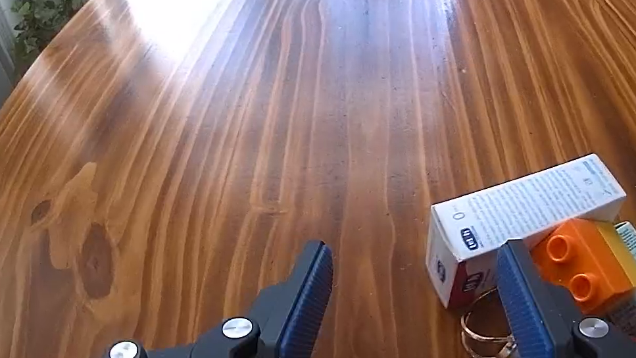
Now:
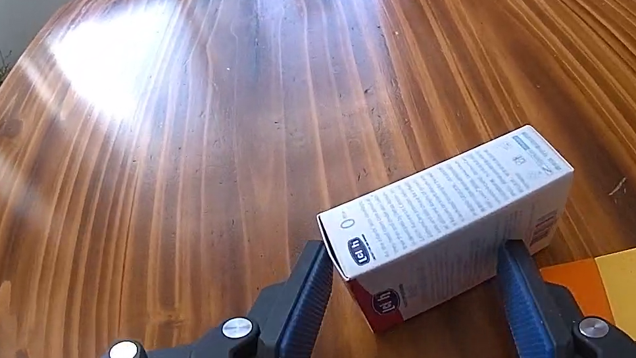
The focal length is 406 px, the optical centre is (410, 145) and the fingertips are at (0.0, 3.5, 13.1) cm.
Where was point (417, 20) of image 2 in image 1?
[504, 24]
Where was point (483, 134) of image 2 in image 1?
[548, 124]
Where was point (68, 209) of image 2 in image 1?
[168, 114]
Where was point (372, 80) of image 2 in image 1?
[465, 66]
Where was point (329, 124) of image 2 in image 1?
[428, 98]
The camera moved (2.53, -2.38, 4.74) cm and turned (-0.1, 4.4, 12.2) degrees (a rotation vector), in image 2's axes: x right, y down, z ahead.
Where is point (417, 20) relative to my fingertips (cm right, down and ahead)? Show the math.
Same point in image 1: (504, 24)
Lens distortion: too large to triangulate
Depth ≈ 26.5 cm
Right of the camera ≈ 0.5 cm
Down from the camera ≈ -8.5 cm
From the fingertips = (right, down, depth) - fingertips = (0.5, -8.5, 26.5) - (0.0, 3.5, 13.1) = (0.5, -12.0, 13.4) cm
Would the fingertips close on that exact spot? no
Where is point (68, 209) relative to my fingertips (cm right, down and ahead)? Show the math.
Same point in image 1: (168, 114)
Lens distortion: too large to triangulate
Depth ≈ 17.3 cm
Right of the camera ≈ -20.2 cm
Down from the camera ≈ 3.8 cm
From the fingertips = (right, down, depth) - fingertips = (-20.2, 3.8, 17.3) - (0.0, 3.5, 13.1) = (-20.2, 0.3, 4.2) cm
Would the fingertips close on that exact spot? no
